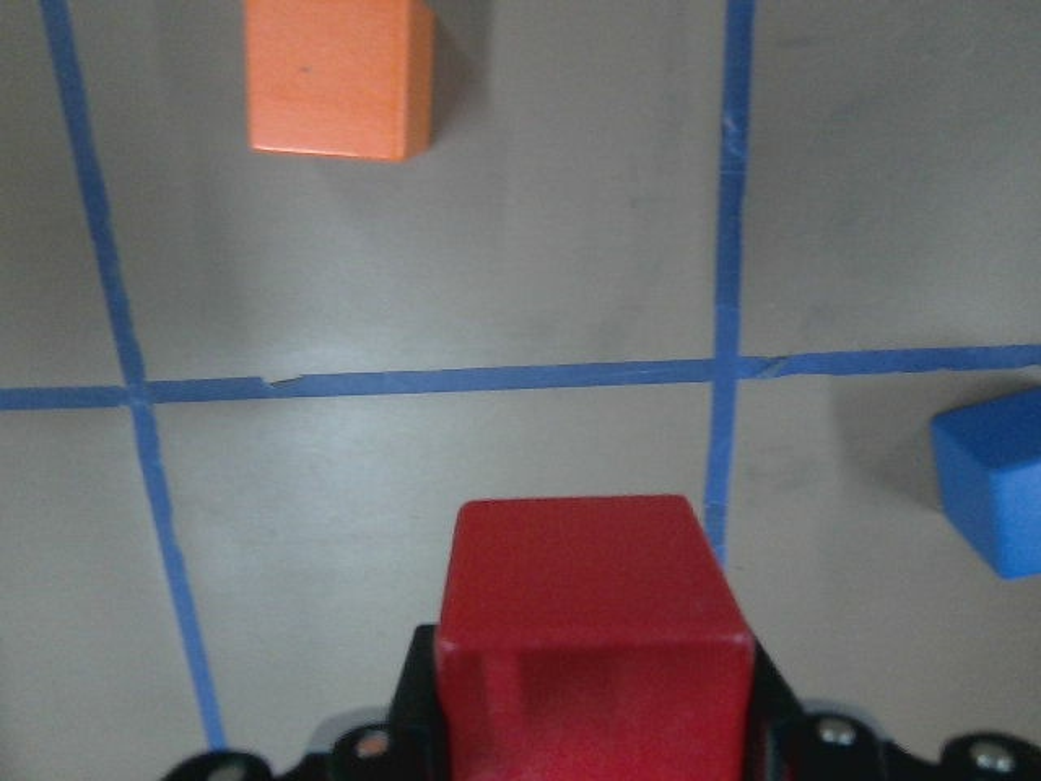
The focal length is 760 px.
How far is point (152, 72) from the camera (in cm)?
27.4
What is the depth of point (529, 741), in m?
0.121
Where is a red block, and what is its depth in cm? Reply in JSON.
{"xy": [597, 646], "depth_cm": 11.6}
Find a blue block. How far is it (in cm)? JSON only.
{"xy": [984, 443], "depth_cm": 28.1}
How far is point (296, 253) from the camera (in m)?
0.295
